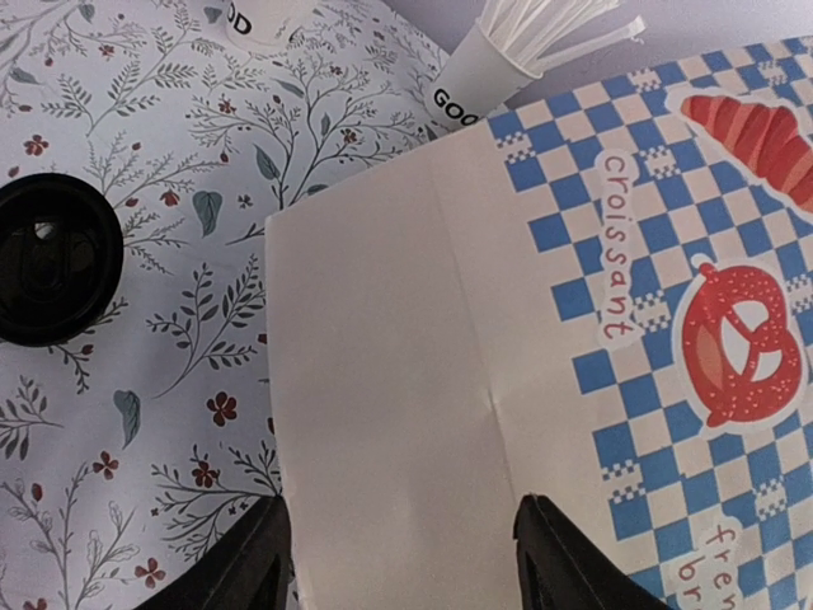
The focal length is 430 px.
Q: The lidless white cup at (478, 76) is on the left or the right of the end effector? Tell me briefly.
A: For the lidless white cup at (478, 76), it's right.
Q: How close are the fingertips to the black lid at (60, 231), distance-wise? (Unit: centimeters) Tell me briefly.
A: It measures 21.7 cm.
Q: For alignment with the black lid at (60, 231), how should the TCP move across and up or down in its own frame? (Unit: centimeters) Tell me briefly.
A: Move the gripper 18.1 cm left and 4.3 cm up.
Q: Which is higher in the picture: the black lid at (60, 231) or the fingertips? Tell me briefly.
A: In the picture, the black lid at (60, 231) appears higher than the fingertips.
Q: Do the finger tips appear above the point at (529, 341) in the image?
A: No.
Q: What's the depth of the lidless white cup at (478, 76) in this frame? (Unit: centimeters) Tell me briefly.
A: Depth: 37.9 cm.
